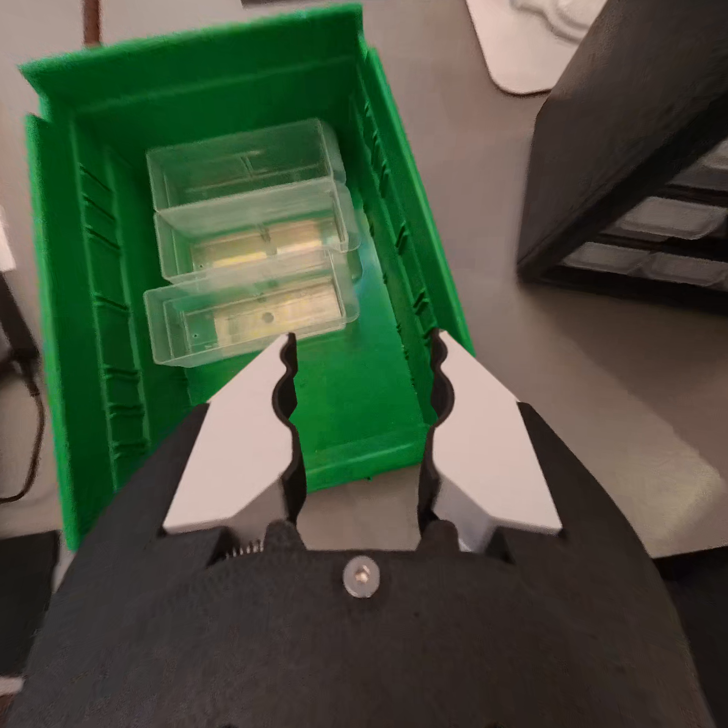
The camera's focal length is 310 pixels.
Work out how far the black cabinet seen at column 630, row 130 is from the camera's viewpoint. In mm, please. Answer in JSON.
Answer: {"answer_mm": 160}
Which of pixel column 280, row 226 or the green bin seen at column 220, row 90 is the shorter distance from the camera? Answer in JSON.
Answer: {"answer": "green bin seen at column 220, row 90"}
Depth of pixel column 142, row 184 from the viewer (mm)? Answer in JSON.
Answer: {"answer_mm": 260}
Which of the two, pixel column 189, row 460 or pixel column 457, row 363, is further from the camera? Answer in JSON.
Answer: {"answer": "pixel column 457, row 363"}
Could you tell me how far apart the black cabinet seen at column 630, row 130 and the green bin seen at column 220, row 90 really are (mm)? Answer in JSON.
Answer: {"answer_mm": 258}
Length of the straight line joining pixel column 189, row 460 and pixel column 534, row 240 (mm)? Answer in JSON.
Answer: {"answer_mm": 269}
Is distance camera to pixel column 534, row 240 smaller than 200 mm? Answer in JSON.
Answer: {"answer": false}
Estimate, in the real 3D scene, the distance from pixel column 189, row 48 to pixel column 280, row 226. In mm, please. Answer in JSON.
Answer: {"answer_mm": 117}
